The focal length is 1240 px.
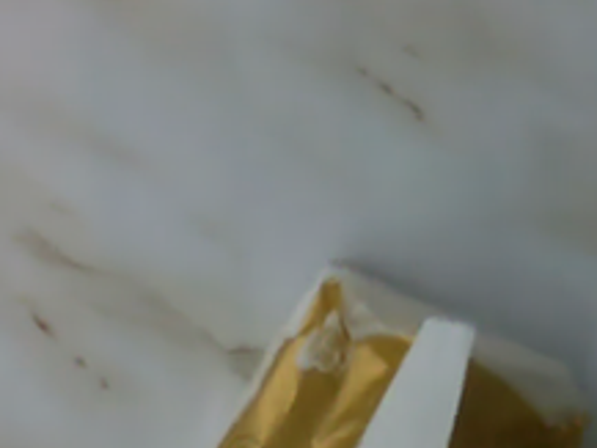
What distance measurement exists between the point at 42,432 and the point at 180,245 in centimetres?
7.5

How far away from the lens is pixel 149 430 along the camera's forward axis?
404mm

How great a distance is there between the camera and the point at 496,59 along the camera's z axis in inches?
15.31

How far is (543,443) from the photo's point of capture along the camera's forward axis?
13.85 inches

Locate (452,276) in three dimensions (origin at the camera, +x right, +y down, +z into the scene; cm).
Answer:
(4.9, 1.7, 39.3)

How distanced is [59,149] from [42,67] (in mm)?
27

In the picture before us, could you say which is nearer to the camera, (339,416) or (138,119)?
(339,416)

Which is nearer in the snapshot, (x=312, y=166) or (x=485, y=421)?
(x=485, y=421)

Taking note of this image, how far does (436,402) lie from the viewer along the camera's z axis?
0.969 feet

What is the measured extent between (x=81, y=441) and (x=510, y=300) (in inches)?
5.71

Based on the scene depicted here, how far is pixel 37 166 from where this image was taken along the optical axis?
1.326ft

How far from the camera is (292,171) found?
39.7cm

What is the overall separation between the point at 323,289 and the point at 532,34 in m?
0.105

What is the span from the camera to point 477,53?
389 millimetres

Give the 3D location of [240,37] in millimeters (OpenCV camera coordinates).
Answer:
(-18, -60, 396)

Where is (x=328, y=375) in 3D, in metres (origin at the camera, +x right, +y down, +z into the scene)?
(0.009, 0.045, 0.369)

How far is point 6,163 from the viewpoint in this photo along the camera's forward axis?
405 mm

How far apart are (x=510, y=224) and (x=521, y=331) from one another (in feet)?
0.113

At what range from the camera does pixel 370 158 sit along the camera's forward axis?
394mm

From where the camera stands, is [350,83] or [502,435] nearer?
[502,435]

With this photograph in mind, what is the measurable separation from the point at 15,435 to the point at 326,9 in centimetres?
17.0
